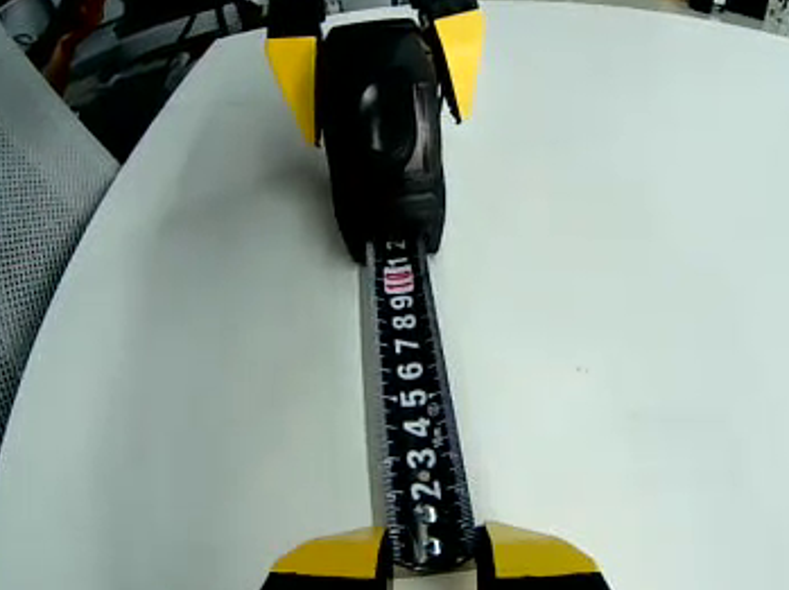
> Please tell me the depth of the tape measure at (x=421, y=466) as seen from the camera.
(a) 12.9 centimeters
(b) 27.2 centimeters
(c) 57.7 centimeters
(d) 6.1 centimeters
(a) 12.9 centimeters
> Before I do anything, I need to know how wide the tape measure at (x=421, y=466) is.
2.3 centimeters
